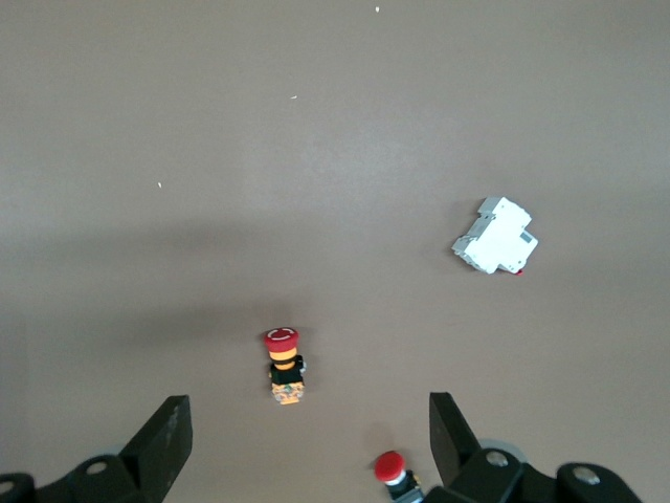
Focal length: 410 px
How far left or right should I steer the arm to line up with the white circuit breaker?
I'd say 0.187 meters right.
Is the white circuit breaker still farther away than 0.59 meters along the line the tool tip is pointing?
no
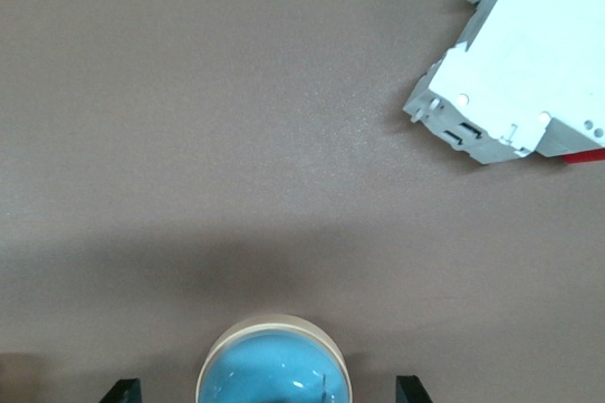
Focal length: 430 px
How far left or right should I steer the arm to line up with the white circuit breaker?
I'd say 0.094 meters right.
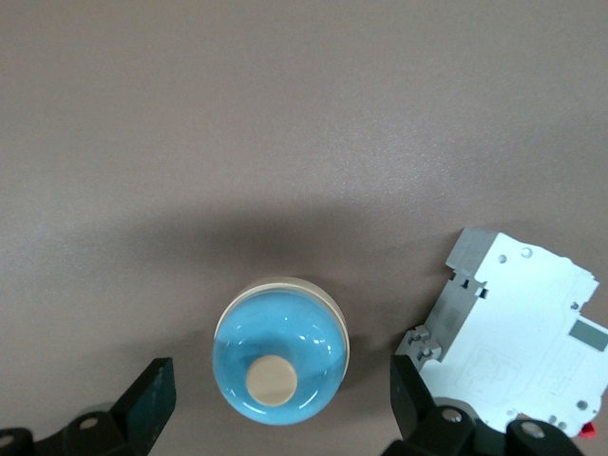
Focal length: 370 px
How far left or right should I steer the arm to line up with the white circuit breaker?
I'd say 0.088 meters right.
